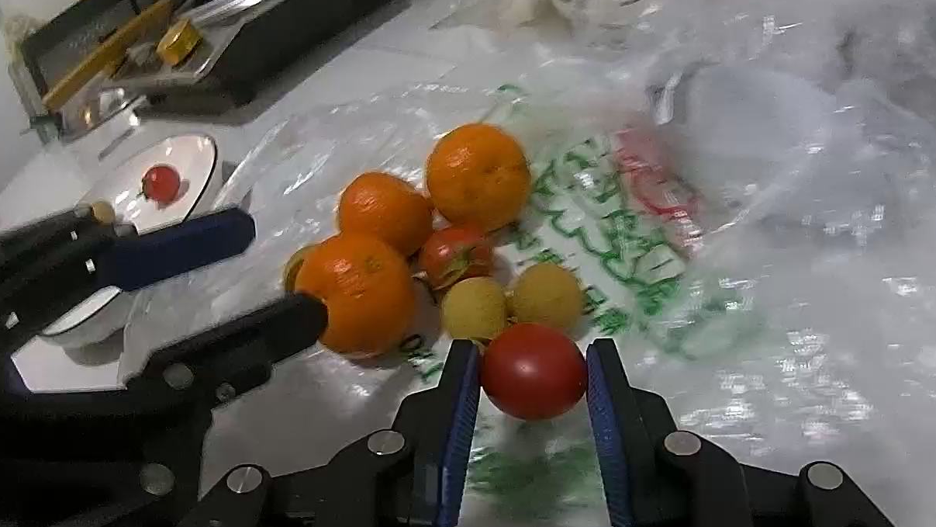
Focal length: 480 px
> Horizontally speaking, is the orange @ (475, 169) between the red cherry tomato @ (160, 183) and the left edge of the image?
no
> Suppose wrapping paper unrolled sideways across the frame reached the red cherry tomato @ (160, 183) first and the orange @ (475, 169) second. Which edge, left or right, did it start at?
left
